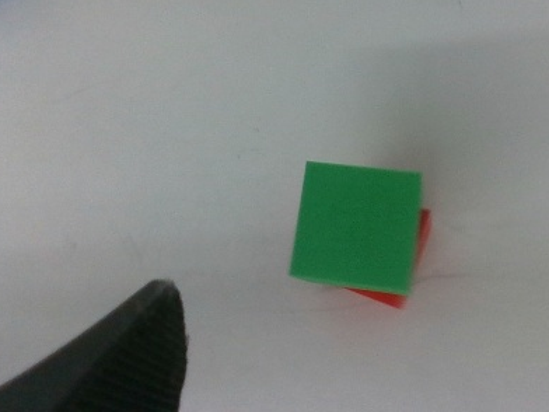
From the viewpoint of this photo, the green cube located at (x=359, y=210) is 26.8 cm away.
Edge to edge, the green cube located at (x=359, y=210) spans 5.0 cm.
